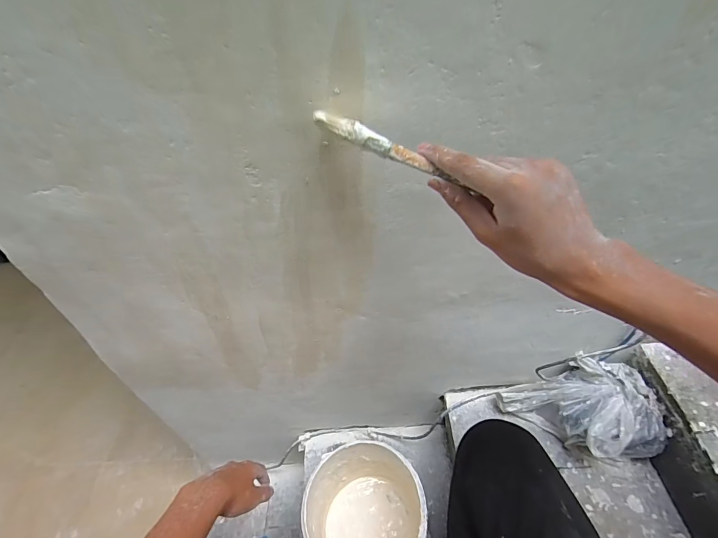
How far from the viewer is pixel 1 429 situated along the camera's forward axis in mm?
1306

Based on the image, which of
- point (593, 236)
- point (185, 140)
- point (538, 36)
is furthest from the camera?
point (185, 140)

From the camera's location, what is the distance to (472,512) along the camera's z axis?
1.522 feet

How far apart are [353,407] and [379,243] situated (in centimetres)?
43.6

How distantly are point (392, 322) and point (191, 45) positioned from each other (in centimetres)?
40.2

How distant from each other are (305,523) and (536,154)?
0.579m

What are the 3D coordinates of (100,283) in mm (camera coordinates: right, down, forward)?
(-334, 18, 478)

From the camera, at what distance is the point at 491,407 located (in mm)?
679

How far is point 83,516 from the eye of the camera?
1086 mm

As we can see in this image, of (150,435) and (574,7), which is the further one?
(150,435)

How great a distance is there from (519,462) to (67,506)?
1324mm

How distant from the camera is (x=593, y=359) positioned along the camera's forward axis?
0.623 meters

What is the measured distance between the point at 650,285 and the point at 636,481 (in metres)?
0.529

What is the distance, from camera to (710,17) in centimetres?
28.9

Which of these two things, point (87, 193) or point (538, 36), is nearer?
point (538, 36)

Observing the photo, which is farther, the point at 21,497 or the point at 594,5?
the point at 21,497

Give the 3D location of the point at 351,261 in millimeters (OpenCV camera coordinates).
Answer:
(-9, -10, 458)

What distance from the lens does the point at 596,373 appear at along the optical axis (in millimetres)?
602

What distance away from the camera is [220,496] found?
1.280ft

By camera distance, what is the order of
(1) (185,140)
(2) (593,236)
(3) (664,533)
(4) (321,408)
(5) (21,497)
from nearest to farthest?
(2) (593,236) → (1) (185,140) → (3) (664,533) → (4) (321,408) → (5) (21,497)

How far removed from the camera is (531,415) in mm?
654

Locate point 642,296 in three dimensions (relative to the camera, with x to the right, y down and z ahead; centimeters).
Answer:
(18.8, 1.8, 24.7)

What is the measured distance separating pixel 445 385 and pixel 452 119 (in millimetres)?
497
